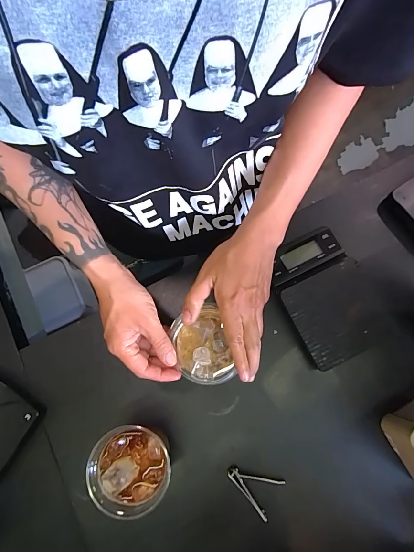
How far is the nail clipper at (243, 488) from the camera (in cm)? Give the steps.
Edges: (230, 466), (267, 522)
True span ≈ 9.3 cm
Apparent span = sqrt((267 - 230)^2 + (522 - 466)^2) = 67 px
Focal length ≈ 310 px
Depth = focal length * true span / apparent span = 310 * 9.3 / 67 = 43.0 cm
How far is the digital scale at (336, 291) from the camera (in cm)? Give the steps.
Edges: (299, 238), (358, 354)
True span ≈ 20.1 cm
Apparent span = sqrt((358 - 299)^2 + (354 - 238)^2) = 130 px
Depth = focal length * true span / apparent span = 310 * 20.1 / 130 = 47.9 cm
